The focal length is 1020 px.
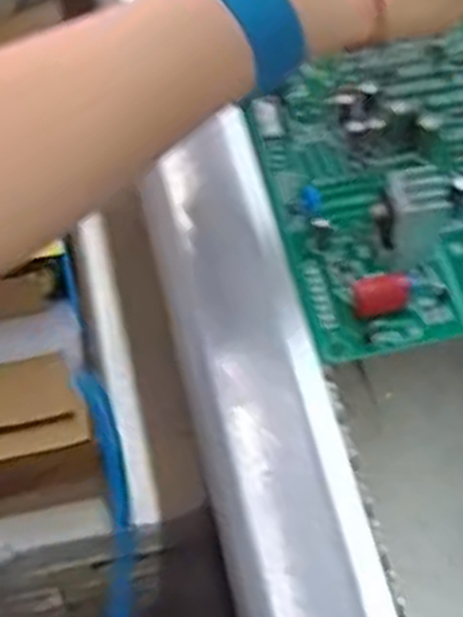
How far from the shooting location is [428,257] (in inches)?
16.64

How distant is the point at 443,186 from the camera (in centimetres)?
43.1

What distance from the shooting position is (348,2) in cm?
35.8

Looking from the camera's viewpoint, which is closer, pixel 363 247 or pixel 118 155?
pixel 118 155

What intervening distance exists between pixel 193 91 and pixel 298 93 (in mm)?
137

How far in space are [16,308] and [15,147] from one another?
0.341m

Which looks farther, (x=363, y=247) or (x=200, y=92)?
(x=363, y=247)

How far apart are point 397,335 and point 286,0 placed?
0.134m

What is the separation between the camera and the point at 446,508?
0.466 metres

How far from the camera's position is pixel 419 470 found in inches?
18.77

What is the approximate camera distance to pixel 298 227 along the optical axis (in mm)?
428

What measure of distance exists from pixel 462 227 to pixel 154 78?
0.156 metres

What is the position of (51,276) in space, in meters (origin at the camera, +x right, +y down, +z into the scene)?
(-0.112, -0.021, 0.658)

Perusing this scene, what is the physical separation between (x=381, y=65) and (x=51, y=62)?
202 mm

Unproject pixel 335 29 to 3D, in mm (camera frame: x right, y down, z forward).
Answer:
(37, -100, 362)

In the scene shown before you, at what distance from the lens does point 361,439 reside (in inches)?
19.07

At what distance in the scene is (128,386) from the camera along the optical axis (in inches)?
25.45

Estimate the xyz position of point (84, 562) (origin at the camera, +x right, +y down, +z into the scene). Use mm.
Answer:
(-89, 154, 631)

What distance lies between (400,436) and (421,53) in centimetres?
18.5

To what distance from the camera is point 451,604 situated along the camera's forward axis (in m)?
0.440
